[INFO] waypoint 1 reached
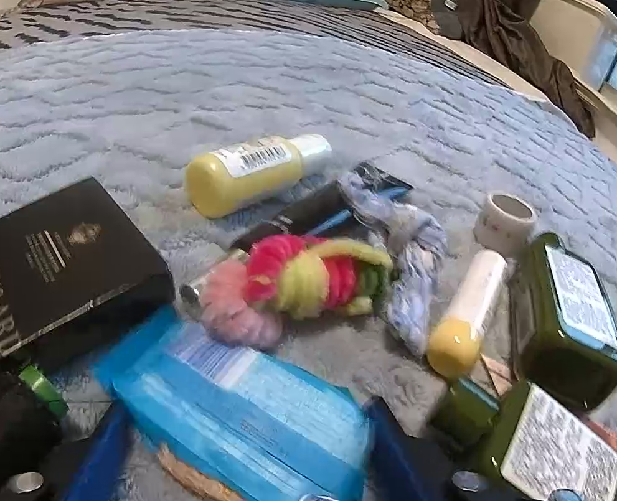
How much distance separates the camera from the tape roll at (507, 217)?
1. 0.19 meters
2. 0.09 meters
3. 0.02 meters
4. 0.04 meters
1. 0.19 meters

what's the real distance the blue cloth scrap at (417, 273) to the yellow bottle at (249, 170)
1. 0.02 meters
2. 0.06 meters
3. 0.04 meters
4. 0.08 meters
4. 0.08 meters

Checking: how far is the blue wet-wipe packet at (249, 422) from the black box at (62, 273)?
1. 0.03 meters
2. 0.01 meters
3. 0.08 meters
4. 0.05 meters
3. 0.08 meters

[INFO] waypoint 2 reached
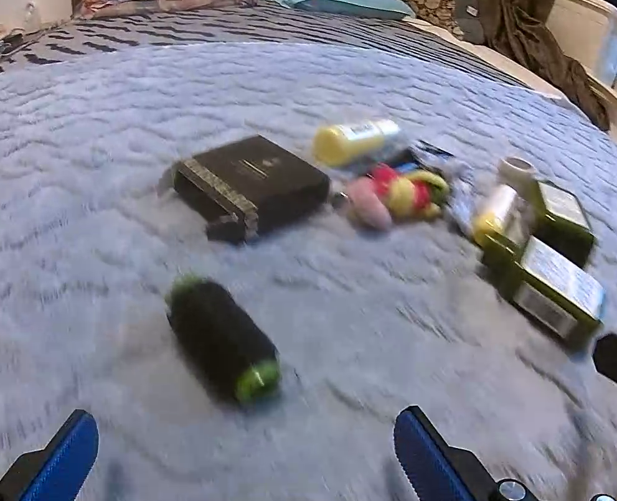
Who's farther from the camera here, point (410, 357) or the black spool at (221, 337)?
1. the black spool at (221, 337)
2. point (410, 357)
2. point (410, 357)

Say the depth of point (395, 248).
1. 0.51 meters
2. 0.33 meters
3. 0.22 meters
3. 0.22 meters

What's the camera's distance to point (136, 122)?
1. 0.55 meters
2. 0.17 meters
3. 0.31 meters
3. 0.31 meters

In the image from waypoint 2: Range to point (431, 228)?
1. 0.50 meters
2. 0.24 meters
2. 0.24 meters

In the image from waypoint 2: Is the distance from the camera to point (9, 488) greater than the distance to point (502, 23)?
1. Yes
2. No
2. No

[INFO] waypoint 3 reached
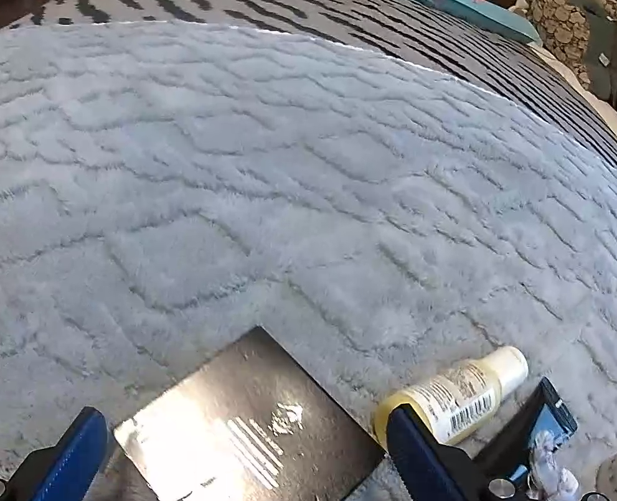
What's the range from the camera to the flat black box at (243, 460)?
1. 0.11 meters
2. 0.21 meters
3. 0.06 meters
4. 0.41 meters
1. 0.11 meters

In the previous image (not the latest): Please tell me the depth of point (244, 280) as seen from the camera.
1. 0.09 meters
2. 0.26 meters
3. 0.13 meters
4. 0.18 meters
4. 0.18 meters

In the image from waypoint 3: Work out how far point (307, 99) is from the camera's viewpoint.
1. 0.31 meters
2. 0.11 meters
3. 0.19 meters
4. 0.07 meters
1. 0.31 meters

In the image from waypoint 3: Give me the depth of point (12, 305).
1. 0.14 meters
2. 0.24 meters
1. 0.14 meters

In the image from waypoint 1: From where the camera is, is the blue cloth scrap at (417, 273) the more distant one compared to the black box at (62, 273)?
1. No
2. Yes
2. Yes

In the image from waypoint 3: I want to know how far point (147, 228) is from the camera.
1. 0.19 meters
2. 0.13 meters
1. 0.19 meters

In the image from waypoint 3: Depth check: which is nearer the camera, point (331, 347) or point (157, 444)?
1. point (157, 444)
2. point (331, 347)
1. point (157, 444)

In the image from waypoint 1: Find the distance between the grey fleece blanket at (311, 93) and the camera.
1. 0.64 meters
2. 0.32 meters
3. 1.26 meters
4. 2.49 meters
2. 0.32 meters

